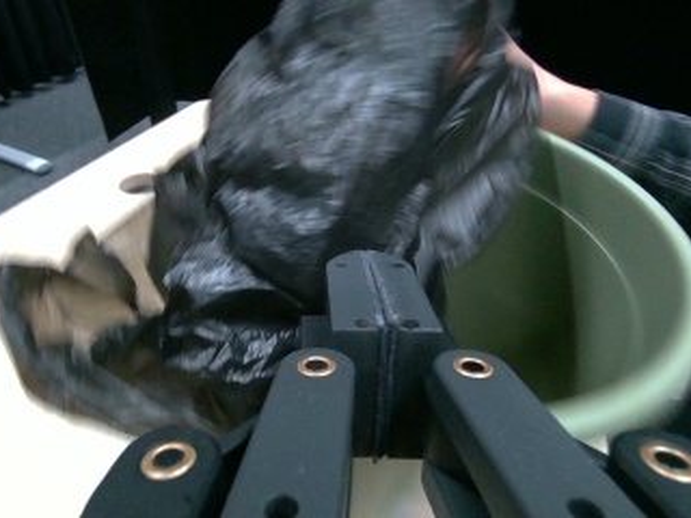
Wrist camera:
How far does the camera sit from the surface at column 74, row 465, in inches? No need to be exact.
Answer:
12 in
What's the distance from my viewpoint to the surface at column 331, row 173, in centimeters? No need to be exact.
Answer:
14 cm
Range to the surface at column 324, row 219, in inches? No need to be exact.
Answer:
5 in
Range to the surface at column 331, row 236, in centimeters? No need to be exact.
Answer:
14 cm
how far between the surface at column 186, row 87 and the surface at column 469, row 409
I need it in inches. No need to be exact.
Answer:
78 in
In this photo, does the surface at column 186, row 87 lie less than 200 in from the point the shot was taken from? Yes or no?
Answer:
yes
